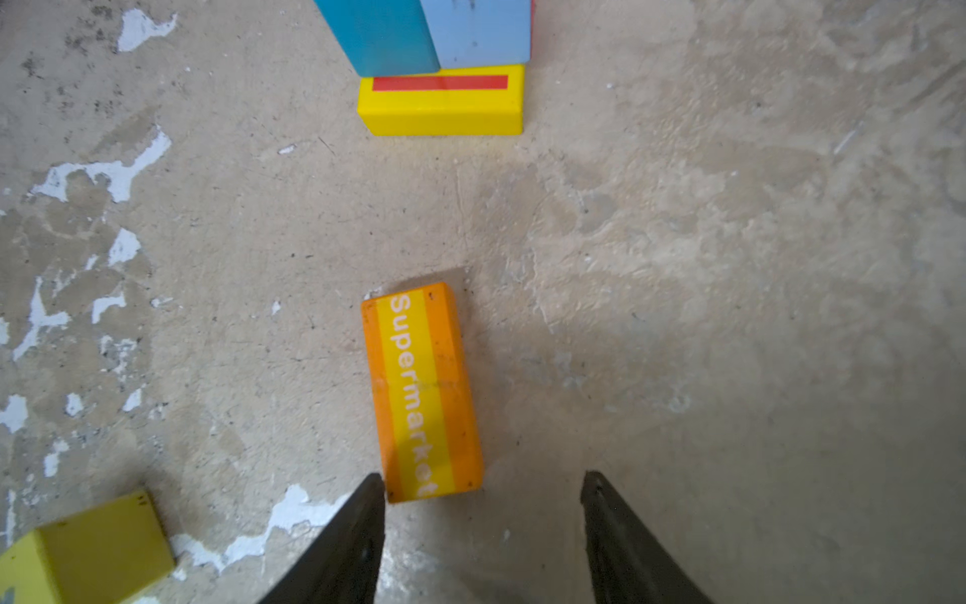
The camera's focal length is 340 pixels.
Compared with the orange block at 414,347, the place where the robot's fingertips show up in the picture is lower.
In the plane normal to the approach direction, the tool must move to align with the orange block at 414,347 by 1 in to the left and 1 in up.
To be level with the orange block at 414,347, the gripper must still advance 1 in.
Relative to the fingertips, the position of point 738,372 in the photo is higher.
